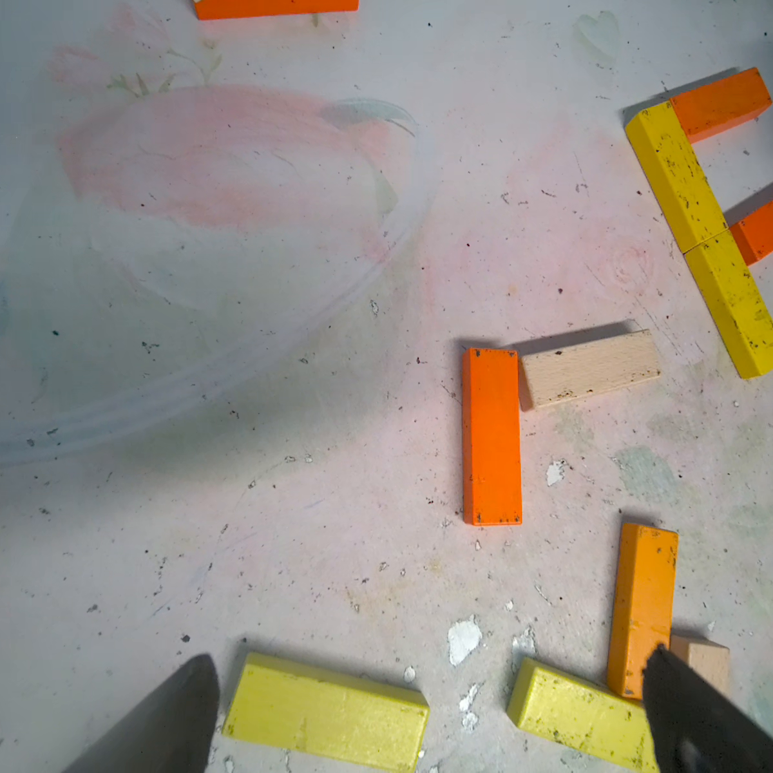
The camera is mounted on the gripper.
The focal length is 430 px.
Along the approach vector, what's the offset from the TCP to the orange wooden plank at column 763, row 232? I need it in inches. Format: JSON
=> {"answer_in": 9.8}
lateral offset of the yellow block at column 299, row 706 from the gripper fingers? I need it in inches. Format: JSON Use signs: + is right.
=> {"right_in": -2.3}
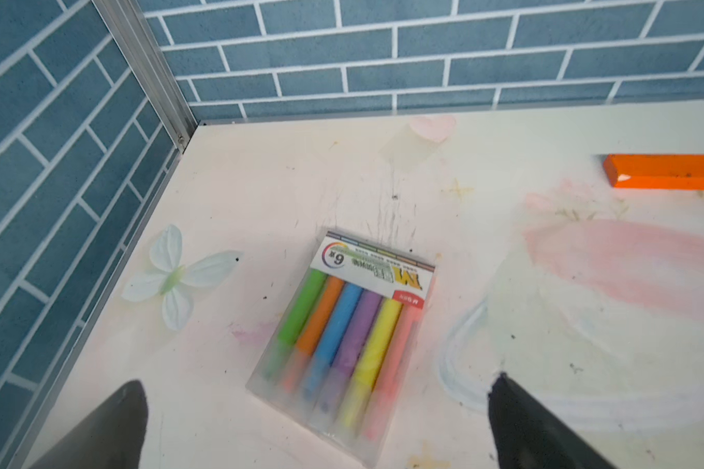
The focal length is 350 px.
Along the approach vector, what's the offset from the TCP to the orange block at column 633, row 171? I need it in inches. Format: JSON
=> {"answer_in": 8.6}
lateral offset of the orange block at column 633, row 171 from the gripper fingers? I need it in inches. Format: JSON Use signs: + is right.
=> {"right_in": 11.0}
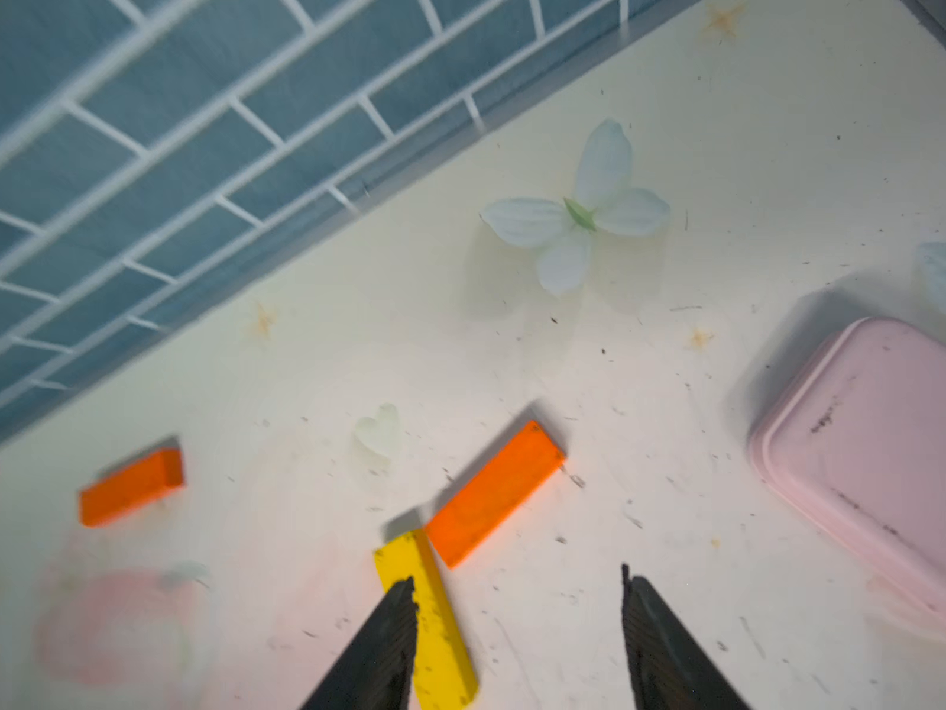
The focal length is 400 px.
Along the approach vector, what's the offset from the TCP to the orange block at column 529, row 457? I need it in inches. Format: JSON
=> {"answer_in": 4.7}
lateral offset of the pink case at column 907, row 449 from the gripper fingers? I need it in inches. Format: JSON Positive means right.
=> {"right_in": 6.6}
